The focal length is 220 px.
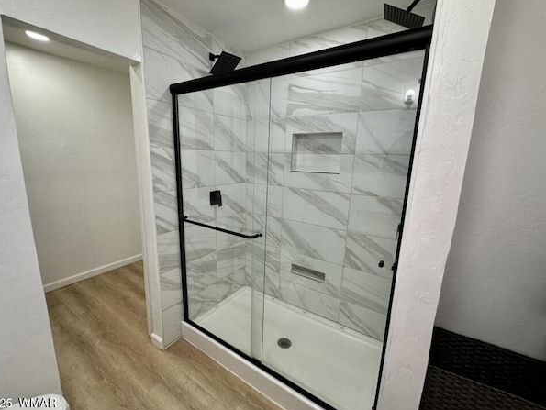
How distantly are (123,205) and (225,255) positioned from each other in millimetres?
1639

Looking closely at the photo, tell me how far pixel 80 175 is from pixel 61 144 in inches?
13.4

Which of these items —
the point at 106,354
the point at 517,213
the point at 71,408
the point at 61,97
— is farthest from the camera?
the point at 61,97

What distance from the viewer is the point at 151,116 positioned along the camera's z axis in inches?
54.6

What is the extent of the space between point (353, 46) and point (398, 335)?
1.08m

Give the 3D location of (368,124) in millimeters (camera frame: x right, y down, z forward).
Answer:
(641, -547, 1528)

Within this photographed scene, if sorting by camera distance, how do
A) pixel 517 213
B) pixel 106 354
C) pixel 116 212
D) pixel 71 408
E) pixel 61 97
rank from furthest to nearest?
pixel 116 212
pixel 61 97
pixel 106 354
pixel 71 408
pixel 517 213

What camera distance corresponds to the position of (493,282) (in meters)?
0.80

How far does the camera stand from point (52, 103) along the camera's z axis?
82.4 inches

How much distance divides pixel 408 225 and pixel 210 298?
1.80 metres

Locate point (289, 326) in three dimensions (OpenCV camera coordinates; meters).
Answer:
(0.14, 1.03, 1.93)

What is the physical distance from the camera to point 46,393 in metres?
1.12

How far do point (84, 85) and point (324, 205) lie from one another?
273cm

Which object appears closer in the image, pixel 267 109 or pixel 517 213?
pixel 517 213

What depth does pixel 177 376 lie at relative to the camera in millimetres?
1490

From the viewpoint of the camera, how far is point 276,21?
4.95 feet

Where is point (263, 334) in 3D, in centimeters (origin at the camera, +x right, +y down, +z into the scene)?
(-7, 97, 170)

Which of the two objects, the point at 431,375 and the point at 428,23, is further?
the point at 428,23

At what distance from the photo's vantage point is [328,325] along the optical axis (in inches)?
75.2

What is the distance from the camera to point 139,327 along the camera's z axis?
1.87m

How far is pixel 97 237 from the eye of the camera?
2576 mm

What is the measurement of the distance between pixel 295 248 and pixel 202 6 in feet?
6.04

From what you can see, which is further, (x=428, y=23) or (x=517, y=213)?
(x=428, y=23)
